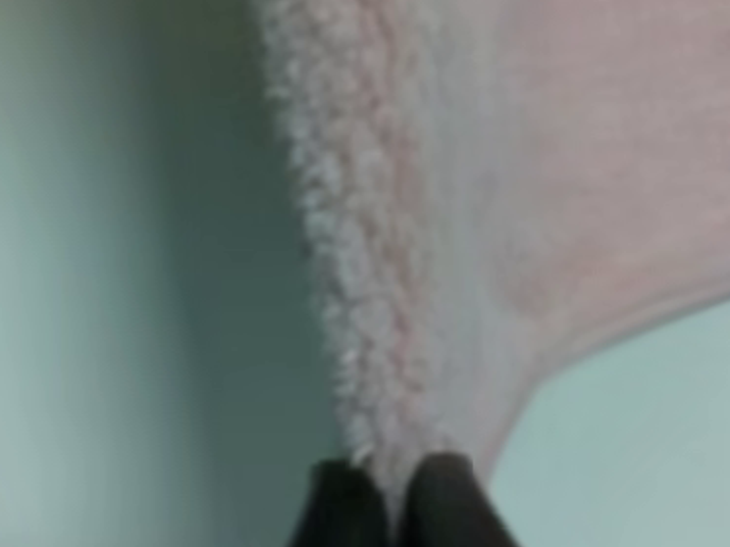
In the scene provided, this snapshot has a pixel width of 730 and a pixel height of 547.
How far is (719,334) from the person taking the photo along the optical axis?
12.82 inches

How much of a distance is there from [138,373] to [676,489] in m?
0.153

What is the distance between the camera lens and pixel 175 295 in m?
0.290

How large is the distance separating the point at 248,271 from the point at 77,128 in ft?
0.174

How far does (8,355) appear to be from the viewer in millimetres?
286

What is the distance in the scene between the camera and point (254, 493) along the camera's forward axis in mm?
310

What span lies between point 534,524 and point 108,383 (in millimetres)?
123

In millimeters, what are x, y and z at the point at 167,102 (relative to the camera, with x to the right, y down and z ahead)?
(-46, -40, 276)

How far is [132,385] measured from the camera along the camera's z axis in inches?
11.61

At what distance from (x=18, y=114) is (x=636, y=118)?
146 mm

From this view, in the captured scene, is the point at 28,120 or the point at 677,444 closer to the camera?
the point at 28,120

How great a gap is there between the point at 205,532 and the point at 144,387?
0.044m

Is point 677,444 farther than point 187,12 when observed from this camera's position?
Yes

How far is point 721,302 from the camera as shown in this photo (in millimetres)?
322

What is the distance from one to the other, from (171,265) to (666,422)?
14.3cm

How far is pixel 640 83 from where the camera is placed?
290 millimetres

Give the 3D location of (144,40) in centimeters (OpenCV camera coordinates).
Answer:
(-5.0, -5.3, 27.0)

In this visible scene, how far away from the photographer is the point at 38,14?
265 mm

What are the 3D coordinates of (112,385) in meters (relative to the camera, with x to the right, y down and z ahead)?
(-0.062, 0.027, 0.294)

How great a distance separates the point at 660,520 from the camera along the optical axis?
0.339m
